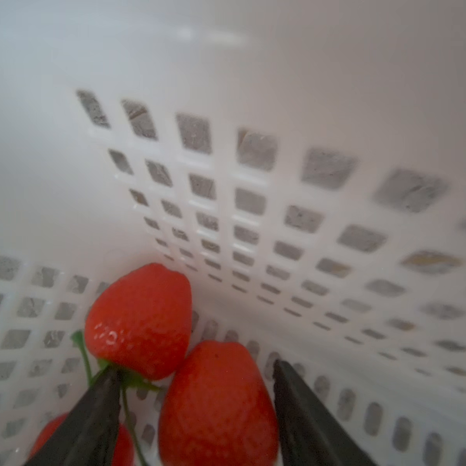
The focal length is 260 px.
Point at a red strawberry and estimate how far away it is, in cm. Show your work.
Location: (218, 418)
Edge pixels: (163, 403), (271, 403)
Span in pixels = 271 − 163 = 108 px
Physical span ≈ 3.4 cm
Depth = focal length × physical span ÷ span in pixels = 260 × 3.4 ÷ 108 = 8.2 cm
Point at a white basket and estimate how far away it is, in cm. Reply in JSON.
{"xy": [360, 154], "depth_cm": 4.3}
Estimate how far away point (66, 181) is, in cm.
7.2
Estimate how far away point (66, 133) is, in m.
0.062
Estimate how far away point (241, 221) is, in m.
0.069
